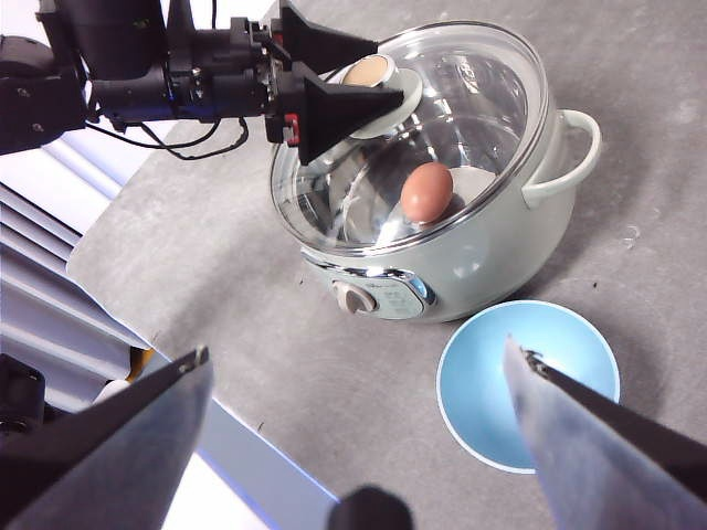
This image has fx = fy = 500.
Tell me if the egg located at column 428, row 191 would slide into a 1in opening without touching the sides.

no

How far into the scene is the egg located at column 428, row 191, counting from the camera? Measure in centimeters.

Approximately 41.8cm.

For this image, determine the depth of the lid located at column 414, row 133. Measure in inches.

18.5in from the camera.

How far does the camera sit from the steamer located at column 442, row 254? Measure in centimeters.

The steamer located at column 442, row 254 sits about 33.9cm away.

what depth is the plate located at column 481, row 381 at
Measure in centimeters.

It's about 38.1cm away.

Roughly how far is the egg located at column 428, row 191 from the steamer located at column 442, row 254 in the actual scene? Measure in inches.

Somewhere around 3.8in.

